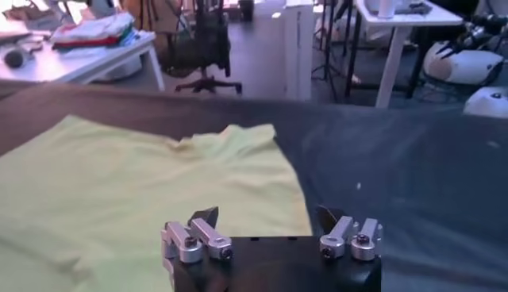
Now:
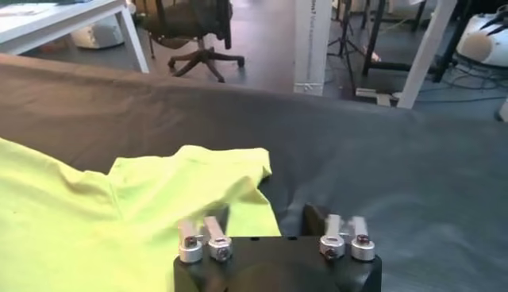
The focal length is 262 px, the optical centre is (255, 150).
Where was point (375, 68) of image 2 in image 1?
[356, 89]
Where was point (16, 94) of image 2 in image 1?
[112, 107]
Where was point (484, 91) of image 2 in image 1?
[449, 104]
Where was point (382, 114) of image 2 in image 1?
[339, 108]
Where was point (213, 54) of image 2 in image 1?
[214, 81]
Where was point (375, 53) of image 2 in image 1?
[355, 76]
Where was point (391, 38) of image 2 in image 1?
[370, 63]
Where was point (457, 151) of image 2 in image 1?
[377, 123]
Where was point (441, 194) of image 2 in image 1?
[365, 141]
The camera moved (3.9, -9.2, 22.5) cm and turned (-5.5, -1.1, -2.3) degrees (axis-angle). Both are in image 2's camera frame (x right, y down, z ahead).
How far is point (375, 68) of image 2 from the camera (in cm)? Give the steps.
Match in image 1: (356, 89)
Lens distortion: small
Corrected for the turn = (356, 89) rotated by (5.5, 1.1, 2.3) degrees = (368, 66)
Shift in x = 368 - 375 = -7 px, too small to triangulate
Depth by eye ≈ 191.2 cm
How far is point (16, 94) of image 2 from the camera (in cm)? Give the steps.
Match in image 1: (112, 107)
Lens distortion: small
Corrected for the turn = (112, 107) rotated by (5.5, 1.1, 2.3) degrees = (118, 76)
Shift in x = 118 - 16 = 102 px
Pixels from centre = 118 - 255 = -137 px
Depth = (focal length × move right - pixels from centre × move ahead) / shift = (262 × 3.9 - (-137) × 22.5) / 102 = (1021.8 - (-3082.5)) / 102 = 4104.3 / 102 = 40.2 cm
